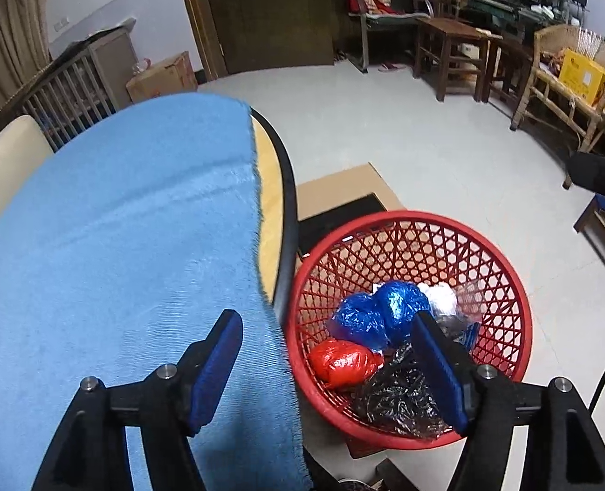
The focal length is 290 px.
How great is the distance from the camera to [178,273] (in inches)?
9.78

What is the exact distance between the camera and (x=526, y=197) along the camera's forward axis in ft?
3.207

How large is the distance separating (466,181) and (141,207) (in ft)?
3.988

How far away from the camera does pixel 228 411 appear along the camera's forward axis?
174mm

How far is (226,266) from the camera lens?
0.804 feet

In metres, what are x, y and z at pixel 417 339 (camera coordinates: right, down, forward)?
(0.043, 0.036, 0.099)

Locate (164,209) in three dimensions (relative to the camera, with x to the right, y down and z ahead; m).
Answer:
(-0.161, -0.040, 0.304)

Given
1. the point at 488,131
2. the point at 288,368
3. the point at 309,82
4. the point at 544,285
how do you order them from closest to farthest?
the point at 288,368, the point at 544,285, the point at 488,131, the point at 309,82

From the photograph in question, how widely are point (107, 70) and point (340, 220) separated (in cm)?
208.4

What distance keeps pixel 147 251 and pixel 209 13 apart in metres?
2.466

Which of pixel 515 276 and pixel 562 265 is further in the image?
pixel 562 265

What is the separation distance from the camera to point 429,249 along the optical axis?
336mm

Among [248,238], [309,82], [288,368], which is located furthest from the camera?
[309,82]

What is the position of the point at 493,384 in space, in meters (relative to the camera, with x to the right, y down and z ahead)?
(0.053, 0.040, 0.060)

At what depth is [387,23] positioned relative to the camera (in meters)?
1.426

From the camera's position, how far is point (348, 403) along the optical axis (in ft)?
0.725

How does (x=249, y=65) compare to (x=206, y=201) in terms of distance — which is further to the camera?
(x=249, y=65)

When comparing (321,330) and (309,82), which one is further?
(309,82)

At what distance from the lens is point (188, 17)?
5.423 ft

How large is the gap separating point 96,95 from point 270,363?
2.233 metres

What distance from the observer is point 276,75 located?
2002mm

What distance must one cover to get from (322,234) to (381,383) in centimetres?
28.7

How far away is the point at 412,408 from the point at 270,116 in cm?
168.9
